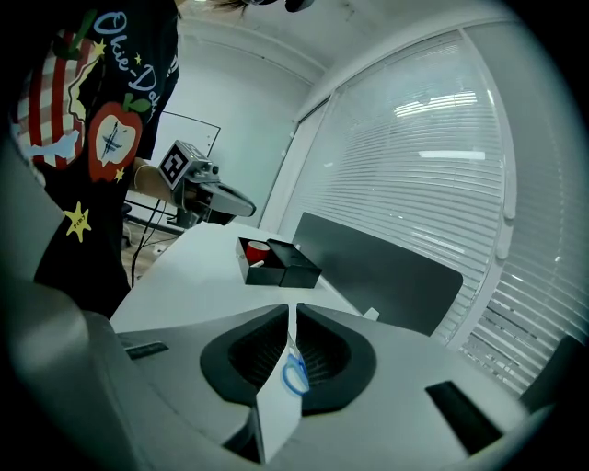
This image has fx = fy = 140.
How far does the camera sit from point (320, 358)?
0.072 m

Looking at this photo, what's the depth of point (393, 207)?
0.421 m

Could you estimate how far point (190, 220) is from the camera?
0.231 m

